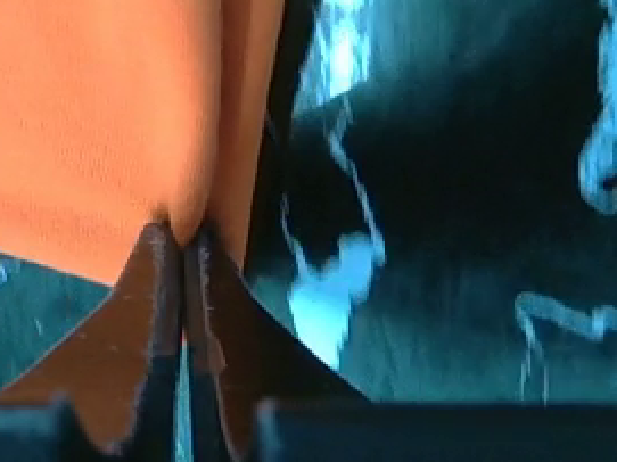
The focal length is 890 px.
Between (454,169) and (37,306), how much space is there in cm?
9.9

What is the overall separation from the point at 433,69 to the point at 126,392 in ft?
0.21

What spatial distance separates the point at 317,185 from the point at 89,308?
2.49 inches

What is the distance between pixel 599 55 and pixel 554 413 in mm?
84

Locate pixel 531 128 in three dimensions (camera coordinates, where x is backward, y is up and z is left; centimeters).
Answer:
(-11.9, 1.4, -2.9)

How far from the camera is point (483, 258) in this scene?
0.13m

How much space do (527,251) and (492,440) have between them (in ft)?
0.31

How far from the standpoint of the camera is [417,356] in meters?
0.14

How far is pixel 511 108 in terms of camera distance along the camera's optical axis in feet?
0.39

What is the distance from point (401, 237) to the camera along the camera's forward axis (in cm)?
13.6

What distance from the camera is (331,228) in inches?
5.56

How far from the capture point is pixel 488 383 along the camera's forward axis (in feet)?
0.47

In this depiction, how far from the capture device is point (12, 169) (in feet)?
0.52

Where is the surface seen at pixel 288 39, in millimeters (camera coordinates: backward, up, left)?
(-128, 28, 3)

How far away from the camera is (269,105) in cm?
13.5

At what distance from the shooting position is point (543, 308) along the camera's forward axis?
0.13m

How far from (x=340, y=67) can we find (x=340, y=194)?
0.067ft

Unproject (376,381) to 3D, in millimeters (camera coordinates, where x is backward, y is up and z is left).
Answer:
(-152, -24, -11)
